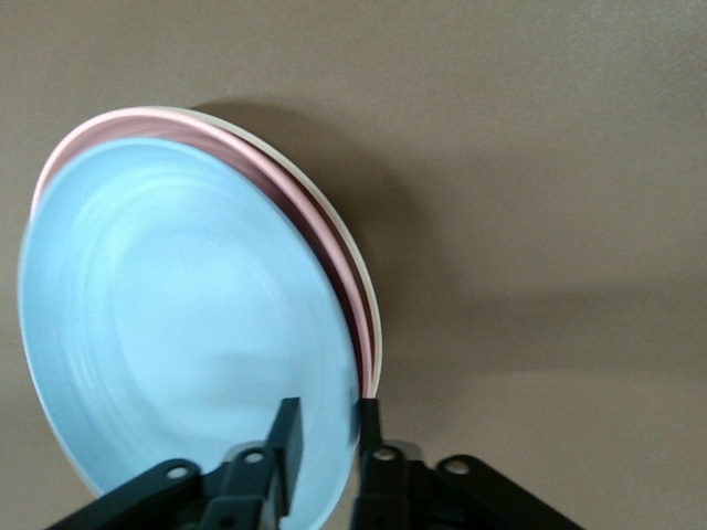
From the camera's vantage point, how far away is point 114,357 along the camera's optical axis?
21.9 cm

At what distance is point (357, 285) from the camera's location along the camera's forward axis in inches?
6.39

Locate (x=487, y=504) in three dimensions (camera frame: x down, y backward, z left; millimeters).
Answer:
(53, -95, -29)

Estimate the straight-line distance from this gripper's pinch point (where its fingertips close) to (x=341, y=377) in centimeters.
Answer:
1.9

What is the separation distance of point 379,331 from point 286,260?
0.05m

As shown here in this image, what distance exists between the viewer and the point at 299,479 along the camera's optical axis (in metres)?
0.19

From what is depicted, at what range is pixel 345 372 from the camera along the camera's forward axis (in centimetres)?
16.8

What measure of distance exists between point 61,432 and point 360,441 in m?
0.17

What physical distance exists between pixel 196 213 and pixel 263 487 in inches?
4.63

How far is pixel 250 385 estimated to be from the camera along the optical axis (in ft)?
0.66

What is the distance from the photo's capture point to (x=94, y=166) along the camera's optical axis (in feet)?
0.56

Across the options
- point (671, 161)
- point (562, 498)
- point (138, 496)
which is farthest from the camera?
point (562, 498)

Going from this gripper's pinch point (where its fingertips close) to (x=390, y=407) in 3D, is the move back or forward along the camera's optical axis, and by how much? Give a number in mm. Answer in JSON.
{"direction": "forward", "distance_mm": 50}

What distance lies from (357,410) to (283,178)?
0.09 m

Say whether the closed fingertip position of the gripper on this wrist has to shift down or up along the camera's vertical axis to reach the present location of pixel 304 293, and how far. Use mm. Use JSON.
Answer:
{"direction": "up", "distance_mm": 49}

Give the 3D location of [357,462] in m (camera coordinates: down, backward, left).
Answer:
(0.096, -0.209, 0.000)

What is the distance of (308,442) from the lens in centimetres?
18.3

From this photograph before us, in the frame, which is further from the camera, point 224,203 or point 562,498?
point 562,498

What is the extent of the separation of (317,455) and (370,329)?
0.06 metres

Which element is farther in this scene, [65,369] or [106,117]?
[65,369]

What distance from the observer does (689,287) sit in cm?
15.9

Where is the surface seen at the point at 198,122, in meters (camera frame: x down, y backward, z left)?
(-0.055, -0.162, 0.060)

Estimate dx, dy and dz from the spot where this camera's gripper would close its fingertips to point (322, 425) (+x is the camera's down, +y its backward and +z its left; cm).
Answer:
(0.8, -1.7, 0.4)

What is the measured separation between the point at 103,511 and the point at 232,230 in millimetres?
110

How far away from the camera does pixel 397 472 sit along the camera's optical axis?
10.9 centimetres

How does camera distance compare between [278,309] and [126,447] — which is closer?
[278,309]

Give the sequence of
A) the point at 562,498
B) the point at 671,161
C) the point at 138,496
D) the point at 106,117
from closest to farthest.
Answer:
the point at 138,496
the point at 671,161
the point at 106,117
the point at 562,498
